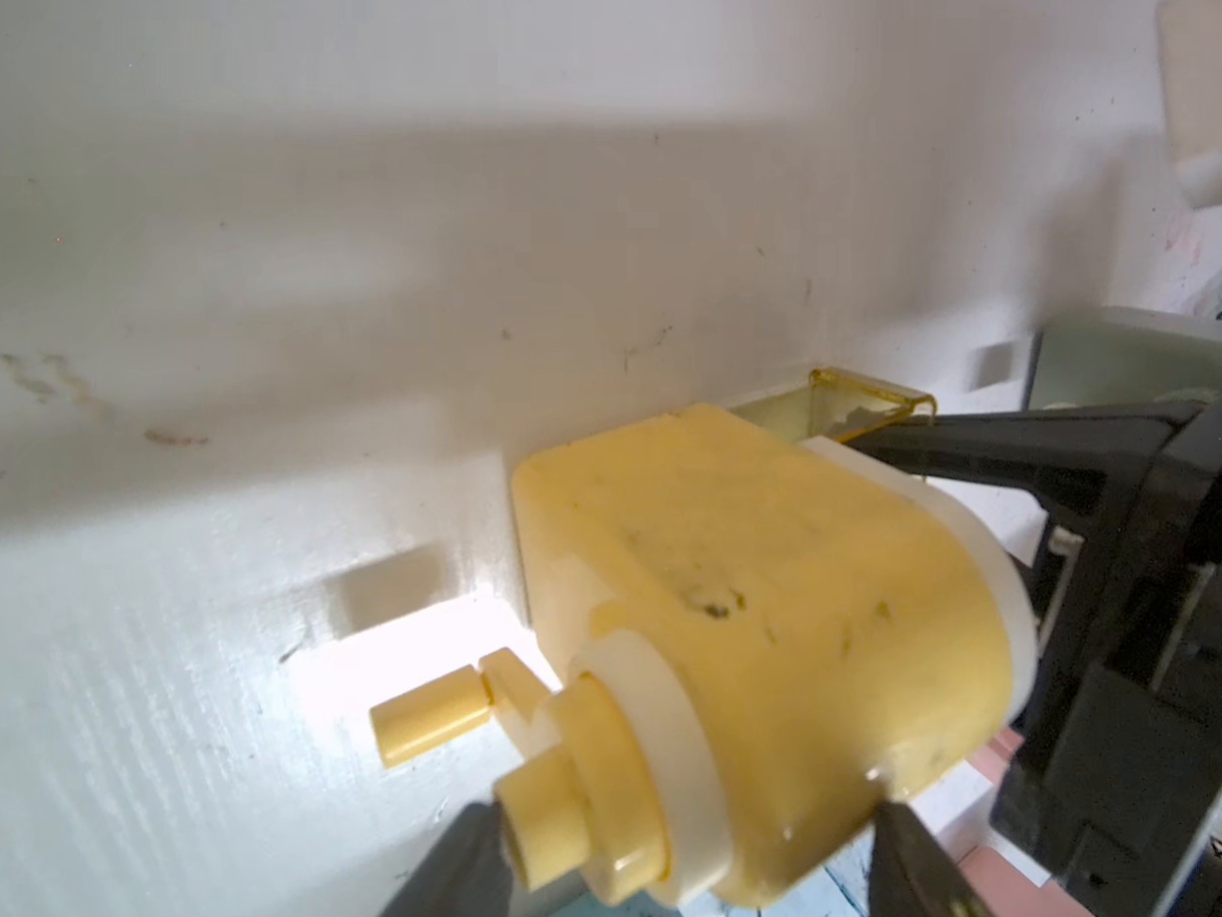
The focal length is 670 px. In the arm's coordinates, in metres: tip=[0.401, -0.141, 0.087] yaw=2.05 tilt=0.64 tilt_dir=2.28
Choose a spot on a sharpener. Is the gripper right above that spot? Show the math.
Sharpener: pixel (771, 609)
Where the gripper would land: (688, 838)
Offset right in the picture: about 0.013 m
Offset up in the picture: about 0.031 m
Picture right, in the arm's axes = (cos(yaw), sin(yaw)) = (cos(2.05), sin(2.05)) = (-0.461, 0.887)
Picture up, in the arm's axes = (-sin(yaw), cos(yaw)) = (-0.887, -0.461)
Move = offset right * picture right + offset up * picture up = 0.013 * (-0.461, 0.887) + 0.031 * (-0.887, -0.461) = (-0.033, -0.003) m
New position = tip + move = (0.401, -0.141) + (-0.033, -0.003) = (0.368, -0.144) m
Length of the move = sqrt((-0.033)^2 + (-0.003)^2) = 0.033 m
Lined up (within 0.02 m)? 0.033 >= 0.02, so no
